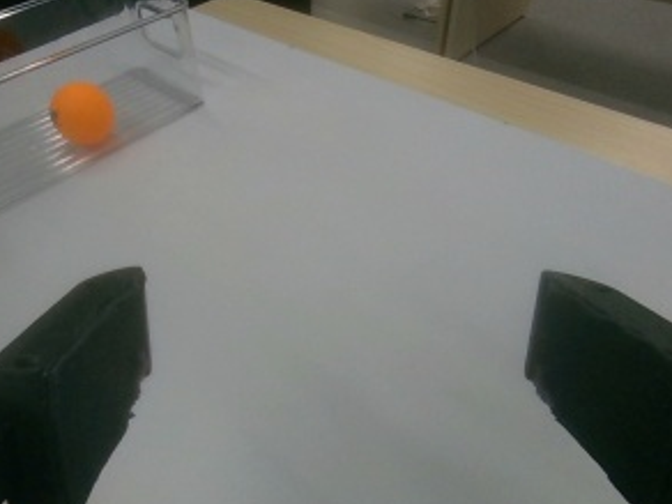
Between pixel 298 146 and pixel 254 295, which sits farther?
pixel 298 146

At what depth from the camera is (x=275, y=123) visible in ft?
1.17

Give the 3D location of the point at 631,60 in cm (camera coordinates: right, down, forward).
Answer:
(99.7, -64.8, 179.1)

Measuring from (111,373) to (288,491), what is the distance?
0.13 metres

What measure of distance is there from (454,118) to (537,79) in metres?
1.57

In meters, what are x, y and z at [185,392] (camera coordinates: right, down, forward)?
(-0.066, 0.061, 0.212)

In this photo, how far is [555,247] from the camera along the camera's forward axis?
271 mm

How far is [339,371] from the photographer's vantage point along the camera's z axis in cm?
22.0

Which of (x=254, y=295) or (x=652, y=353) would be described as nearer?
(x=652, y=353)

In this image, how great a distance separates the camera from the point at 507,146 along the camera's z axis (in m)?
0.33

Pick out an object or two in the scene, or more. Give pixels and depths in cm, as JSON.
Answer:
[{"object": "ball", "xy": [84, 111], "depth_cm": 30.6}]

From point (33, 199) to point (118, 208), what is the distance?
59mm

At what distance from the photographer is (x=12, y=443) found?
0.198 feet

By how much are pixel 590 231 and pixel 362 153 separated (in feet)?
0.46

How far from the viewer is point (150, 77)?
32.8 centimetres

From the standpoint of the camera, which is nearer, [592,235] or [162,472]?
[162,472]

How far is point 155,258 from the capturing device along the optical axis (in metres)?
0.27

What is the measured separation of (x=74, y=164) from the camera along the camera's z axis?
0.32m
